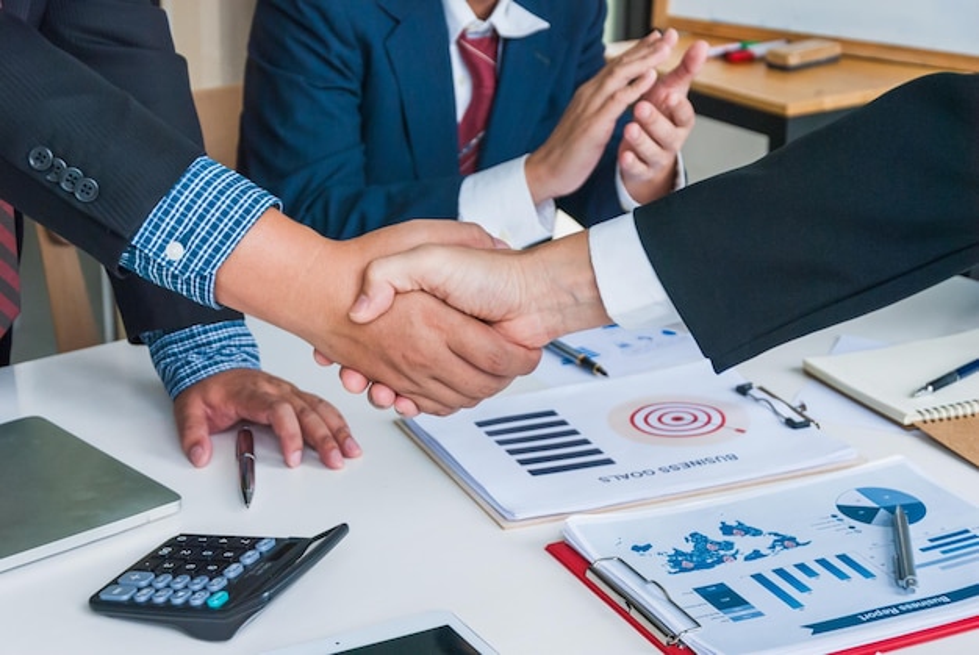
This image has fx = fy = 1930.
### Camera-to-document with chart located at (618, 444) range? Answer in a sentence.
The document with chart located at (618, 444) is at a depth of 1.43 metres.

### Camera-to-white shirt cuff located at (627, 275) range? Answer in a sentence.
The white shirt cuff located at (627, 275) is at a depth of 1.47 metres.

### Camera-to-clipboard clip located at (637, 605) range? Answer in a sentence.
The clipboard clip located at (637, 605) is at a depth of 1.21 metres.

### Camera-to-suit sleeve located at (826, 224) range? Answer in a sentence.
The suit sleeve located at (826, 224) is at a depth of 1.41 metres.

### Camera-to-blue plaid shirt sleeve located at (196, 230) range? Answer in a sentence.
The blue plaid shirt sleeve located at (196, 230) is at a depth of 1.46 metres.

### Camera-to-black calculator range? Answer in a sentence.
The black calculator is at a depth of 1.23 metres.

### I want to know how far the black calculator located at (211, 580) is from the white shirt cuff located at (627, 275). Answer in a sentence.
The estimated distance from the white shirt cuff located at (627, 275) to the black calculator located at (211, 580) is 0.42 metres.

